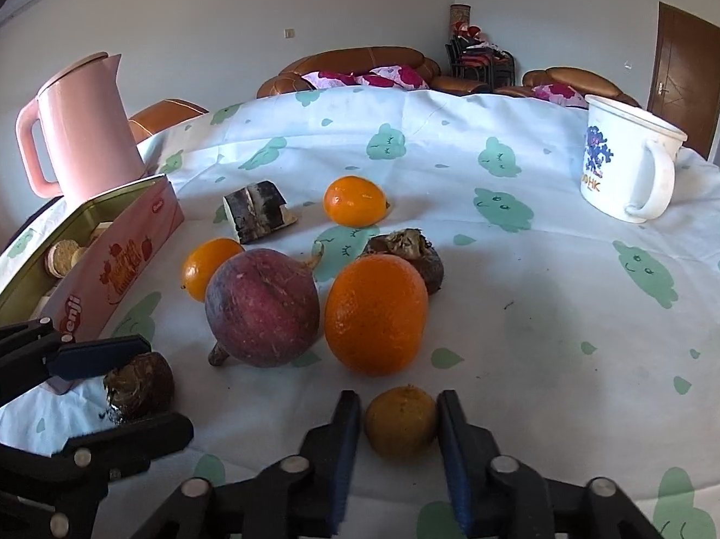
### Facing the lens head-on, would the white printed mug be off to your right or left?
A: left
B: right
A: left

### To grab the white printed mug from the side while staying clear of the small dull-orange round fruit @ (401, 420), approach from its left or right side, camera's view?
A: right
B: left
A: right

### Suppose you list the objects from nearest to farthest relative to the camera. Is the white printed mug listed later than the small dull-orange round fruit @ (401, 420)?
A: yes
B: no
A: yes

### Tearing strips off a print of this image starting at its bottom, which of the small dull-orange round fruit @ (401, 420) or the white printed mug is torn away first?
A: the small dull-orange round fruit
B: the white printed mug
A: the small dull-orange round fruit

